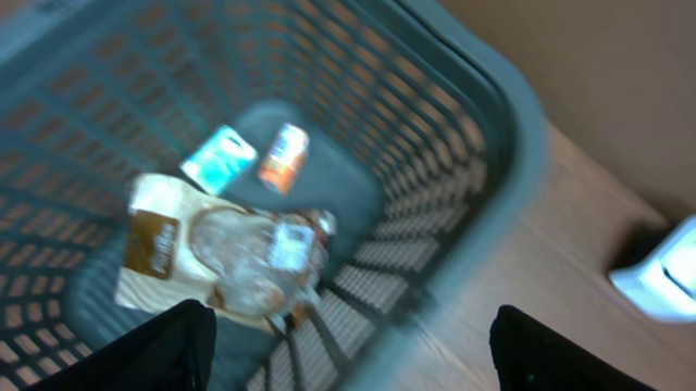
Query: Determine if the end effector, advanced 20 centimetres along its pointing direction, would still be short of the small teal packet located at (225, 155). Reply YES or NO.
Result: YES
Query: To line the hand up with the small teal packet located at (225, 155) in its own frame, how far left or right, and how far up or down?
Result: Left 148 millimetres, down 69 millimetres
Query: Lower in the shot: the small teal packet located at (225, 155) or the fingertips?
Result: The fingertips
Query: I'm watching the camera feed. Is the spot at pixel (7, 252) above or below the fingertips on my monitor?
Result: Above
